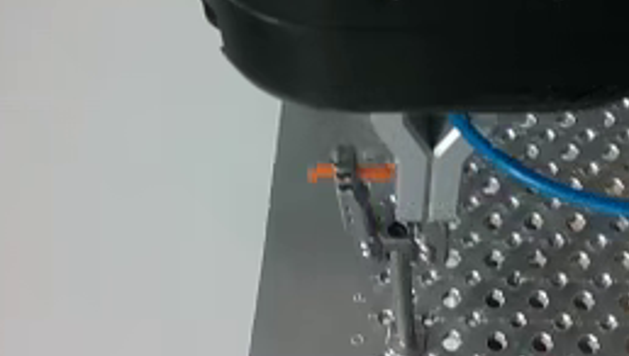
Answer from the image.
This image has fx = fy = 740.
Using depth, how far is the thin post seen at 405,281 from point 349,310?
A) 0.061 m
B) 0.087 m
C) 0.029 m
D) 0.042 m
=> B
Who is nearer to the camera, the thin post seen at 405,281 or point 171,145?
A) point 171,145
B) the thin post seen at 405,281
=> B
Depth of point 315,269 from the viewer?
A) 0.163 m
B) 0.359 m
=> B
